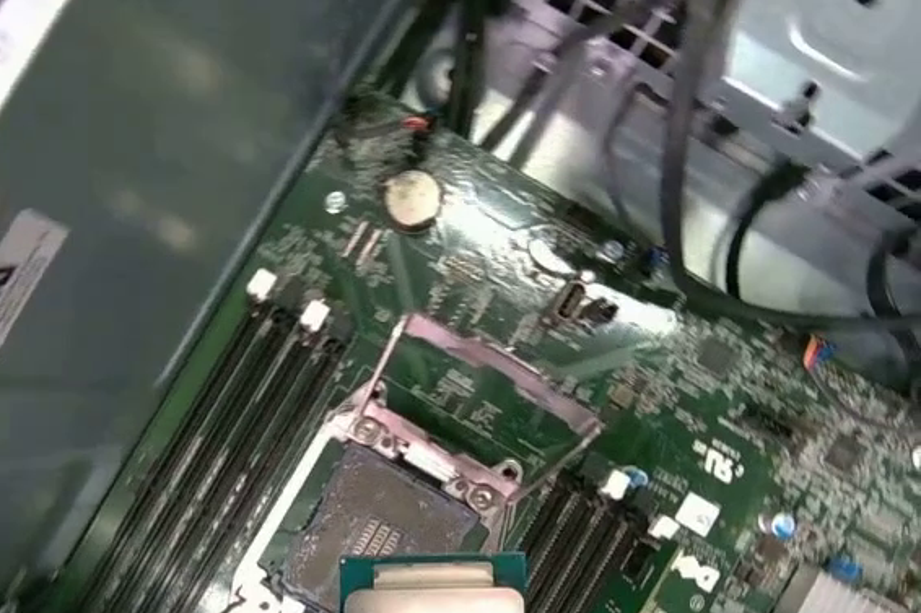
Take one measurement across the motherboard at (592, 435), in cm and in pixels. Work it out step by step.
Physical size ≈ 27.8 cm
Opposite edges: (146, 431), (910, 439)
Size in the image = √((910 − 146)² + (439 − 431)²) = 764 px
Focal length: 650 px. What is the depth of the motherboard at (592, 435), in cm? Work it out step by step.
Depth = focal length × physical size ÷ size in the image = 650 × 27.8 ÷ 764 = 23.7 cm
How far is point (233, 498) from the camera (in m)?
0.228
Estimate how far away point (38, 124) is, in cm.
10.6
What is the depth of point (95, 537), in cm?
22.7
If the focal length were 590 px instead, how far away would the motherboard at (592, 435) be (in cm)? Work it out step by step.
Depth = focal length × physical size ÷ size in the image = 590 × 27.8 ÷ 764 = 21.5 cm
